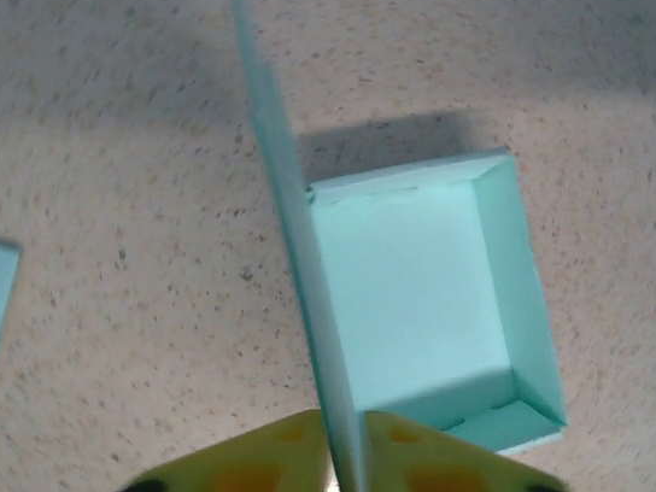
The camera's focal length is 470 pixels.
**Question:** What's the distance from my viewpoint to the spot at pixel (x=476, y=53)? Measure in mm. Number only.
**Answer:** 273

**Question:** Checking: how far is the spot at pixel (x=376, y=156) from my camera right now? Measure in mm. Number only.
**Answer:** 264

**Question:** What is the depth value of the spot at pixel (x=433, y=158)? Measure in mm. Number only.
**Answer:** 268

